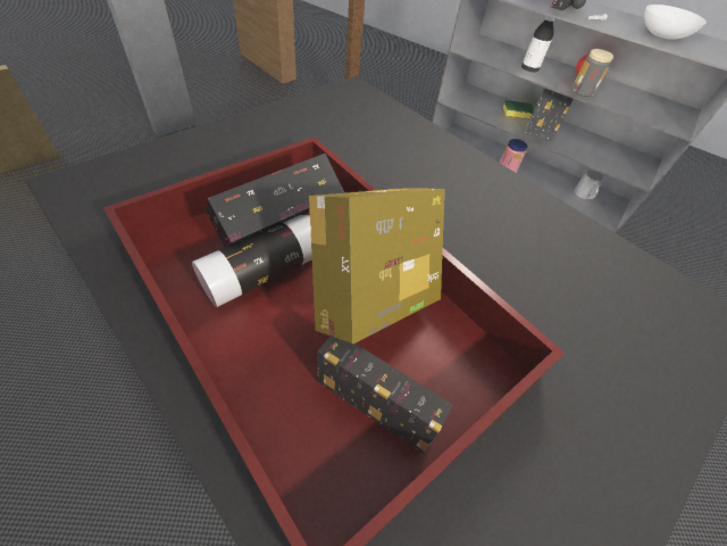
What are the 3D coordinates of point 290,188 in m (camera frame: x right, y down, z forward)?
(-0.116, -0.134, 0.619)

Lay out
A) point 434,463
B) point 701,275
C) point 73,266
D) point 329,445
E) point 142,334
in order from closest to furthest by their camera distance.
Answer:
1. point 434,463
2. point 329,445
3. point 142,334
4. point 73,266
5. point 701,275

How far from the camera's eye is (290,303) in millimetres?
623

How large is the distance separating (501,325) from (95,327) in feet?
4.725

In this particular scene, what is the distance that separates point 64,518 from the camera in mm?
1052

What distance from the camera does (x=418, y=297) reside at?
1.830 feet

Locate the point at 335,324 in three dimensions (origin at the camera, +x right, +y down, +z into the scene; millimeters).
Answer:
(-33, 62, 469)

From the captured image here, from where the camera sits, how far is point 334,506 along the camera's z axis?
0.451 meters

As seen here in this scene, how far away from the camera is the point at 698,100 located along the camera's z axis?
1255mm

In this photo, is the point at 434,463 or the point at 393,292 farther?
the point at 393,292

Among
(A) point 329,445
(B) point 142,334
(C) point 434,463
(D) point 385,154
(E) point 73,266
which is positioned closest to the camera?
(C) point 434,463

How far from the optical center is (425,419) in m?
0.435

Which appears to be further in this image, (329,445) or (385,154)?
(385,154)

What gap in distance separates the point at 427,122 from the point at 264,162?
0.487 m

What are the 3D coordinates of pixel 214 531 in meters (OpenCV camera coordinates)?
(-0.405, 0.701, 1.062)

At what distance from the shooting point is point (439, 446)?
0.504m

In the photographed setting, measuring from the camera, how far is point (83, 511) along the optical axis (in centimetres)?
106.5

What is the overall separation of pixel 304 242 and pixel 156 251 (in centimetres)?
26.2

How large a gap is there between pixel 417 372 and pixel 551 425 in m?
0.194

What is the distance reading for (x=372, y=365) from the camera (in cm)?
47.0

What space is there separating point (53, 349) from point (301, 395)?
127.8 cm

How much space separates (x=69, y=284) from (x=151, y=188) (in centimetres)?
106.0

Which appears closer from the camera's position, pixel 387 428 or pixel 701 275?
pixel 387 428
